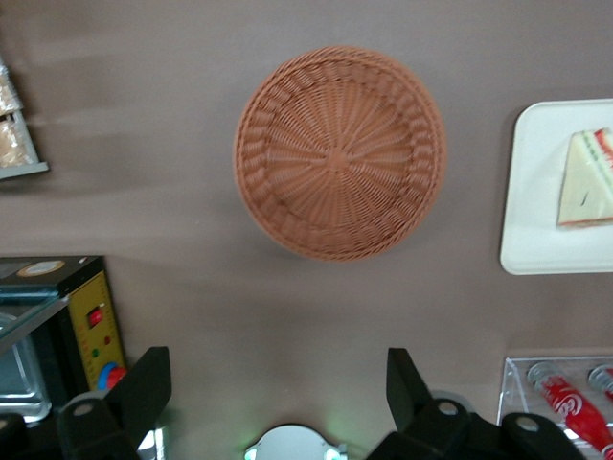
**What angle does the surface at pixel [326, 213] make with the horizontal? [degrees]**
2

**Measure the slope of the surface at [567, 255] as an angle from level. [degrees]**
0

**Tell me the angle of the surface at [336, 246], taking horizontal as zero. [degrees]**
53

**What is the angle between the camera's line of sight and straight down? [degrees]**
17

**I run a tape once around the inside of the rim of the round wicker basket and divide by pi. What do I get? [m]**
0.273

